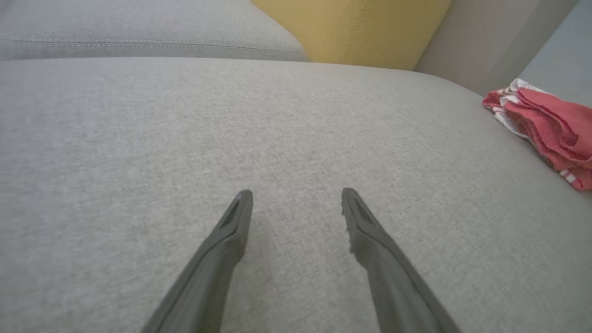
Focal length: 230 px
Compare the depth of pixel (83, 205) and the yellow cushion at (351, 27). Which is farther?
The yellow cushion at (351, 27).
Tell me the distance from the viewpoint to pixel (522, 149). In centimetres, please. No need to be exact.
27 cm.
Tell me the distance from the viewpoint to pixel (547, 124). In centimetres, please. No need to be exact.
27 cm.
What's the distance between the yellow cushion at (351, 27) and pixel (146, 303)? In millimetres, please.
575 mm.
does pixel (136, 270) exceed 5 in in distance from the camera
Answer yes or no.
No.
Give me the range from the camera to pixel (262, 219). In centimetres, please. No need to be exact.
11 cm.
